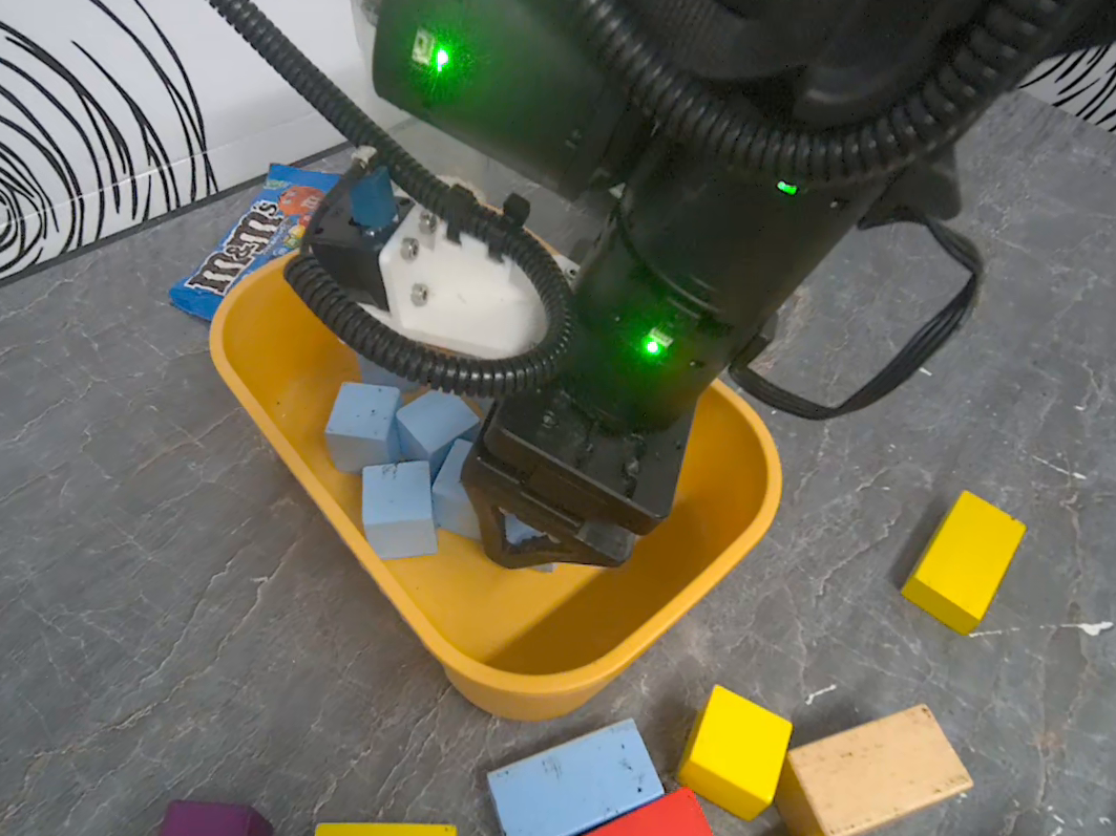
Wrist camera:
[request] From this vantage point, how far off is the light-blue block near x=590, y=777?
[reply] 26.1 centimetres.
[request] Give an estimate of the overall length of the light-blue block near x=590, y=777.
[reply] I'd guess 5.9 centimetres.
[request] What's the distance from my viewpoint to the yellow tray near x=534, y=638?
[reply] Around 30.2 centimetres.
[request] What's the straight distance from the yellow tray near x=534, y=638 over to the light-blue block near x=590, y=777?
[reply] It's about 6.0 centimetres.
